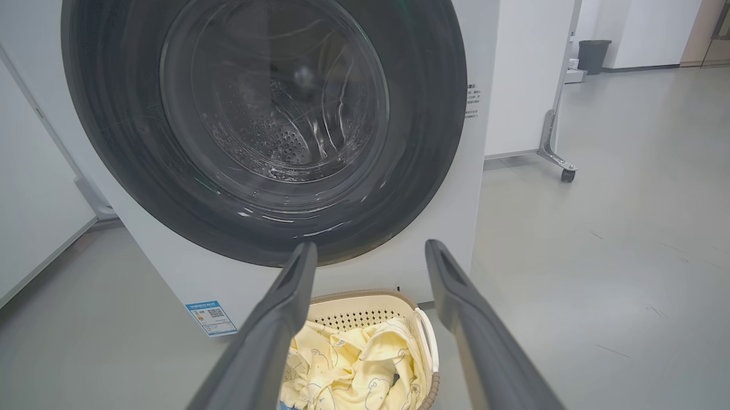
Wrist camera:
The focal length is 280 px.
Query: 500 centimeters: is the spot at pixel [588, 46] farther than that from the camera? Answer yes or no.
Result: No
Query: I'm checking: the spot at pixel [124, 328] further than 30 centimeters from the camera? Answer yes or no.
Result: Yes
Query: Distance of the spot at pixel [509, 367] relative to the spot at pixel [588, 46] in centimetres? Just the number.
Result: 357
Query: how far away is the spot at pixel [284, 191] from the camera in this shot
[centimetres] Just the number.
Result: 48
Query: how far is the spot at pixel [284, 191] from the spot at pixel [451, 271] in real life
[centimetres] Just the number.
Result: 43
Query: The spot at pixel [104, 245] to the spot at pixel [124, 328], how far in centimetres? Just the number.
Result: 54
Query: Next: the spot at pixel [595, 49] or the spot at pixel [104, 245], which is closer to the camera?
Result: spot at pixel [104, 245]
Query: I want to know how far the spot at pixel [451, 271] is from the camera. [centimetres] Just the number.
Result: 9
